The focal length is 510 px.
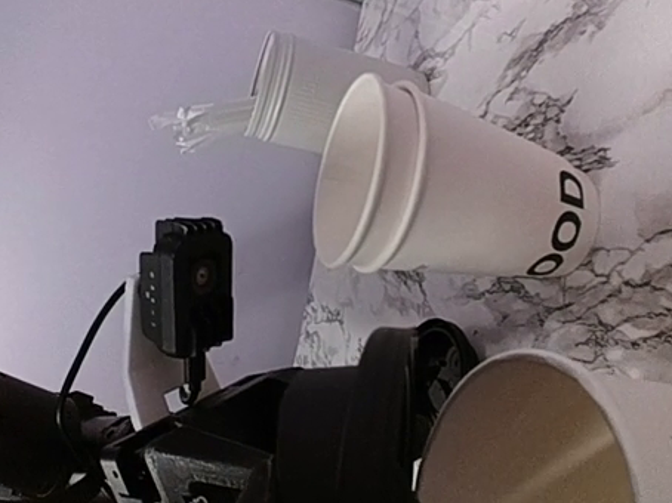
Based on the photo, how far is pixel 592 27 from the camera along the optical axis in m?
0.246

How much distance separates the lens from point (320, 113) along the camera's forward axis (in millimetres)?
433

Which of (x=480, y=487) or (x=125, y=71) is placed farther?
(x=125, y=71)

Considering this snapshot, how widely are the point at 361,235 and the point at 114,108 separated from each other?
65.4 centimetres

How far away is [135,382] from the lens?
0.198 meters

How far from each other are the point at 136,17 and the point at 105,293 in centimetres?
43.7

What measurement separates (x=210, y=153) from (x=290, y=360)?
34.9cm

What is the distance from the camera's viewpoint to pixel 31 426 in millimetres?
198

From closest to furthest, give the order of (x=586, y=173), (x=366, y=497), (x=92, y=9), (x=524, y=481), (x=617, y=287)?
(x=366, y=497), (x=524, y=481), (x=617, y=287), (x=586, y=173), (x=92, y=9)

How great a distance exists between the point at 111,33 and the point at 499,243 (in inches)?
28.42

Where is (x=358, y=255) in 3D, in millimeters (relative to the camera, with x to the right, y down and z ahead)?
(9, 1, 204)

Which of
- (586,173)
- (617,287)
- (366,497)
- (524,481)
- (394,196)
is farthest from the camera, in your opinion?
(586,173)

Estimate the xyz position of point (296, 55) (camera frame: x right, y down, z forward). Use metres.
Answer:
(-0.033, -0.169, 0.419)

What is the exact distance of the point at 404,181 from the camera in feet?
0.616

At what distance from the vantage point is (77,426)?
8.66 inches

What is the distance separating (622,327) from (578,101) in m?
0.129

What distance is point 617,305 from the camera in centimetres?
21.0

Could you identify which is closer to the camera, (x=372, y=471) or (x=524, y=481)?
(x=372, y=471)

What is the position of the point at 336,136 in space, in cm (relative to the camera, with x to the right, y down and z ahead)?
(0.0, -5.8, 25.6)

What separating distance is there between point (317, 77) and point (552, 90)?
0.699 feet

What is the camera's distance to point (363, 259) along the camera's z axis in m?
0.207

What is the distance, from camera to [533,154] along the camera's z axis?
0.221 meters

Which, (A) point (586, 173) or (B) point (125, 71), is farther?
(B) point (125, 71)
